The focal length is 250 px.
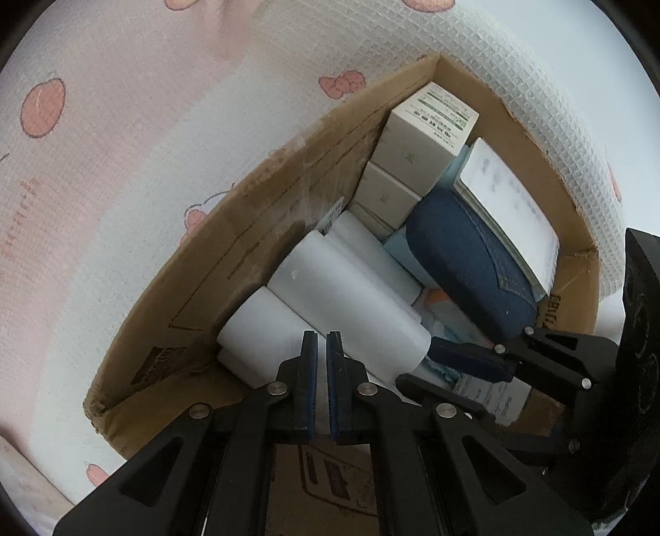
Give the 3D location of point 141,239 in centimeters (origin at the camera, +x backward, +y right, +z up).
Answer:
(-22.1, -20.5, 4.0)

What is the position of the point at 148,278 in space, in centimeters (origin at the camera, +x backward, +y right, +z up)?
(-21.7, -18.9, -0.3)

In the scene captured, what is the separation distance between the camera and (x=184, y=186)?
24.3cm

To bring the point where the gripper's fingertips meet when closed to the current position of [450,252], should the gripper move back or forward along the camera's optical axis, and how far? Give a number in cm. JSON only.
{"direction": "forward", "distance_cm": 3.7}

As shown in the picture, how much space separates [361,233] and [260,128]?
0.196 m

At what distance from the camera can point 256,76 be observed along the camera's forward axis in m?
0.261

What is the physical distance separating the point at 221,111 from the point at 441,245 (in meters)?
0.315

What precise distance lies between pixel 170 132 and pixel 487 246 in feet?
1.234

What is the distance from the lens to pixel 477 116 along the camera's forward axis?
152 millimetres

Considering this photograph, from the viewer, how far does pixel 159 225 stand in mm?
229

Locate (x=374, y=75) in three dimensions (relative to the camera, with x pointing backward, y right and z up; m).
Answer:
(-0.202, 0.049, 0.211)

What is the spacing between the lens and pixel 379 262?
224mm

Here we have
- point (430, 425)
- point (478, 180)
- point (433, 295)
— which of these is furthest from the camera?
point (433, 295)

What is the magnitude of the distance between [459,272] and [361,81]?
0.221 meters

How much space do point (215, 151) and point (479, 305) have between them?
321 millimetres

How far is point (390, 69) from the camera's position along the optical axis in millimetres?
184

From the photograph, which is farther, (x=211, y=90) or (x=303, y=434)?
(x=211, y=90)

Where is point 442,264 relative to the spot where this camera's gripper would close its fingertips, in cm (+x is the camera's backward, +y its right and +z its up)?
(-4.2, 8.5, 4.3)

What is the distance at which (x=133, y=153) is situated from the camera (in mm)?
224

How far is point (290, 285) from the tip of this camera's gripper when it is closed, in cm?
4.6

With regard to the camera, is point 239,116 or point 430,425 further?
point 239,116

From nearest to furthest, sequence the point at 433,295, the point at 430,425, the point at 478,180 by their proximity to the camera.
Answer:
the point at 430,425
the point at 478,180
the point at 433,295

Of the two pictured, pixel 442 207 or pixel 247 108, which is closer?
pixel 442 207

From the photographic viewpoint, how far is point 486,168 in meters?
0.166

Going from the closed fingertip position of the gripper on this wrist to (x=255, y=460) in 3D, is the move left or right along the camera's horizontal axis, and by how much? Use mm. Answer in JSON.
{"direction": "left", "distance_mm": 18}

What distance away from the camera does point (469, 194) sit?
0.158 m

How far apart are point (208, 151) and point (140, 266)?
158 millimetres
